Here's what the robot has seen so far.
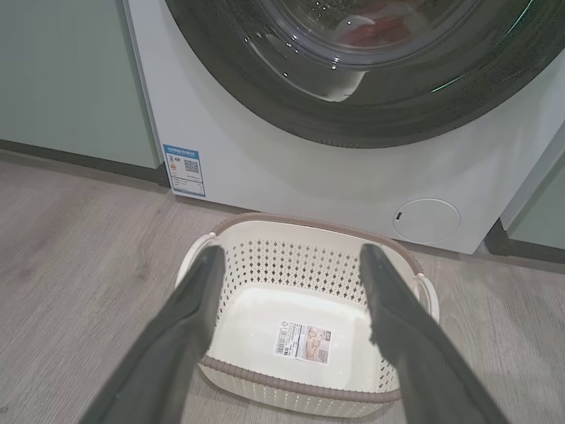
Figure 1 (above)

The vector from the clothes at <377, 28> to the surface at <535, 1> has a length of 16.9 cm.
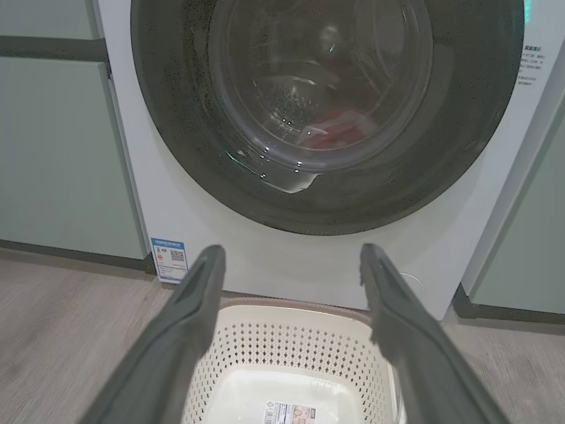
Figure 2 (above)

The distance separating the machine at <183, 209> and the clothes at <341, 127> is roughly 31.7 cm.
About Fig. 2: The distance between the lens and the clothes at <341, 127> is 52.3 cm.
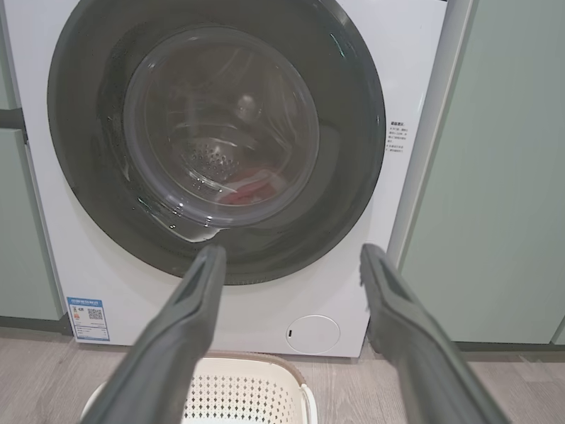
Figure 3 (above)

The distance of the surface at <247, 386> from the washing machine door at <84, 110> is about 50.8 cm.
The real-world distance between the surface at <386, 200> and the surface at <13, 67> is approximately 60.2 cm.
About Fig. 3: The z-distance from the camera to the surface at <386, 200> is 58.4 cm.
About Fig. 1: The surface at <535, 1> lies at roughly 32.6 cm from the camera.
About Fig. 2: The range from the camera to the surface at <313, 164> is 55.8 cm.
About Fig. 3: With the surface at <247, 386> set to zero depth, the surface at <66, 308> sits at 11.0 cm.
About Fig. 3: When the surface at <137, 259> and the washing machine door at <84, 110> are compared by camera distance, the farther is the surface at <137, 259>.
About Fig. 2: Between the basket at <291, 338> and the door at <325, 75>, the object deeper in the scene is the basket.
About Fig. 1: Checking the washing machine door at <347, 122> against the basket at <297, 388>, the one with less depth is the basket.
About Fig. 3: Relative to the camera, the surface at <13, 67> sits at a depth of 51.4 cm.
